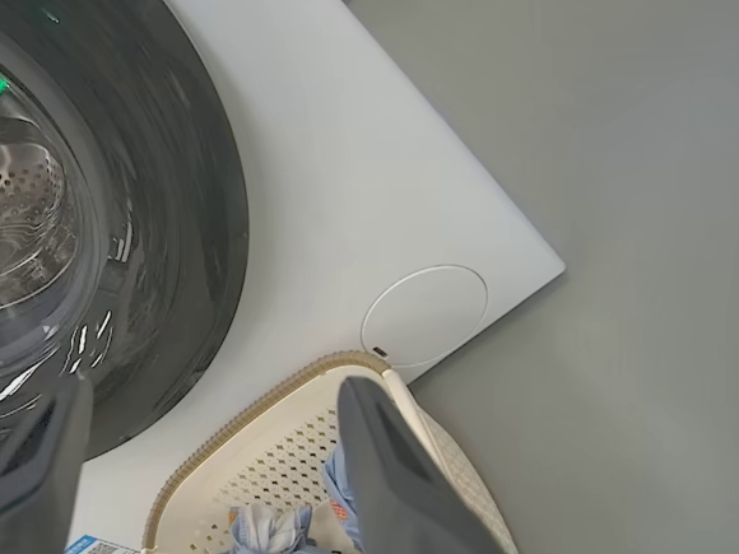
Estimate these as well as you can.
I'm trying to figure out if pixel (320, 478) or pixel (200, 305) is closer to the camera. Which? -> Pixel (200, 305) is closer to the camera.
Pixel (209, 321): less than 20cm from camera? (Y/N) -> N.
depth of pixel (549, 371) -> Roughly 54.2cm from the viewpoint.
